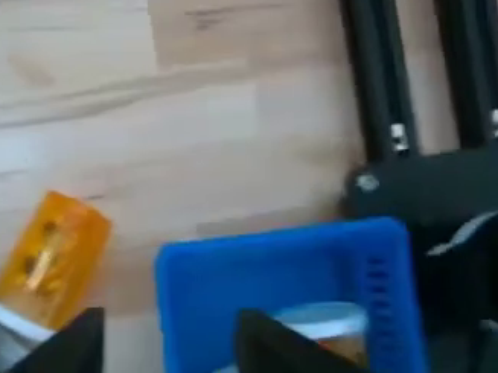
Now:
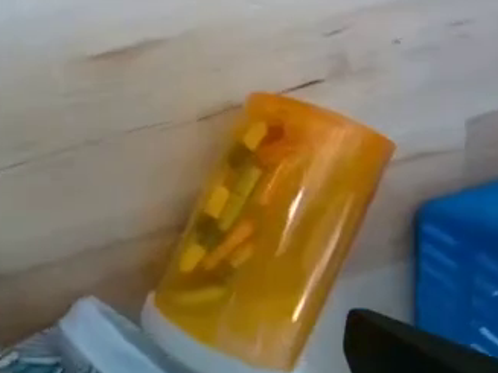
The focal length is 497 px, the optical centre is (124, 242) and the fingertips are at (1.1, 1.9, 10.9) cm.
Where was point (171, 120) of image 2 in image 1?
[20, 208]
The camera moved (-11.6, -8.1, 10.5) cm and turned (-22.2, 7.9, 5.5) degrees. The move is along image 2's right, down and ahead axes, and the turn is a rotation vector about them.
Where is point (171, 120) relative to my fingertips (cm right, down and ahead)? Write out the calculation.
In image 1: (20, 208)
Lens distortion: small
Without the rotation = (20, 208) rotated by (22.2, -7.9, -5.5) degrees = (-84, 8)
Parallax in x = -84 − 171 = -255 px
Pixels from centre = -84 − 124 = -208 px
Depth = (focal length × move right − pixels from centre × move ahead) ÷ parallax = (497 × (-11.6) − (-208) × 10.5) ÷ (-255) = (-5765.2 − (-2184)) ÷ (-255) = -3581.2 ÷ (-255) = 14.0 cm
Right of the camera = (x − centre x) × depth ÷ focal length = (171 − 124) × 14.0 ÷ 497 = 1.3 cm
Down from the camera = (y − centre y) × depth ÷ focal length = (120 − 242) × 14.0 ÷ 497 = -3.4 cm
From the fingertips = (right, down, depth) − fingertips = (1.3, -3.4, 14.0) − (1.1, 1.9, 10.9) = (0.2, -5.3, 3.1) cm
Would the fingertips close on that exact spot? no
